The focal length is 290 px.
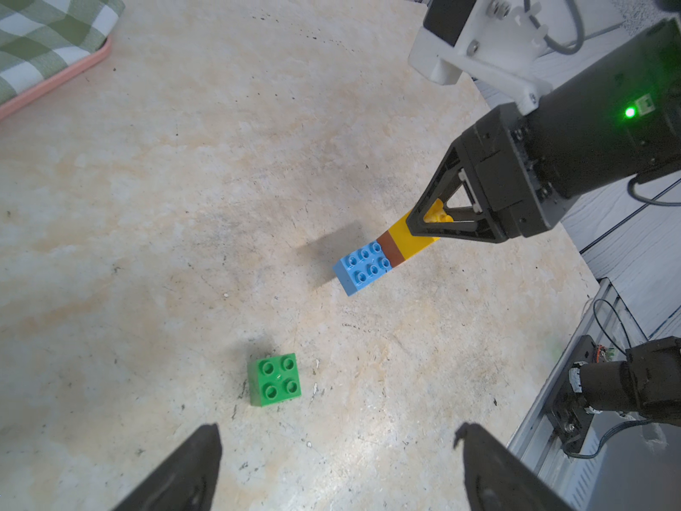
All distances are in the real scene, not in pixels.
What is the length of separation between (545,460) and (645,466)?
0.888 feet

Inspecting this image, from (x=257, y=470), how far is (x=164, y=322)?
0.132 m

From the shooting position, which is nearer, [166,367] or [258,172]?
[166,367]

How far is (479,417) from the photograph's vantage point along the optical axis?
33.5 cm

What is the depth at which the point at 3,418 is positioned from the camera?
164mm

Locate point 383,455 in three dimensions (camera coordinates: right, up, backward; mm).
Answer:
(41, -179, -265)

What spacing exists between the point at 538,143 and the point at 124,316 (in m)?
0.289

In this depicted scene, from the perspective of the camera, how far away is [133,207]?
24.2cm

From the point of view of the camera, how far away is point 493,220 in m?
0.165

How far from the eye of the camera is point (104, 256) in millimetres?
219

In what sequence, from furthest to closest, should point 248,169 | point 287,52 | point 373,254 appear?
1. point 287,52
2. point 248,169
3. point 373,254

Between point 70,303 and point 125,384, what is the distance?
6.8cm

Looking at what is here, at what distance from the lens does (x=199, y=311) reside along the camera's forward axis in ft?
0.776

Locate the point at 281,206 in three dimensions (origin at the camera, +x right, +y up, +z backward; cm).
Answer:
(-6.4, 4.9, -31.3)

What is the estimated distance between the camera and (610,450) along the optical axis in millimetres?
431

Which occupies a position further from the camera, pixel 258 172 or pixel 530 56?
pixel 258 172

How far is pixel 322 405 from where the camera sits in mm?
255
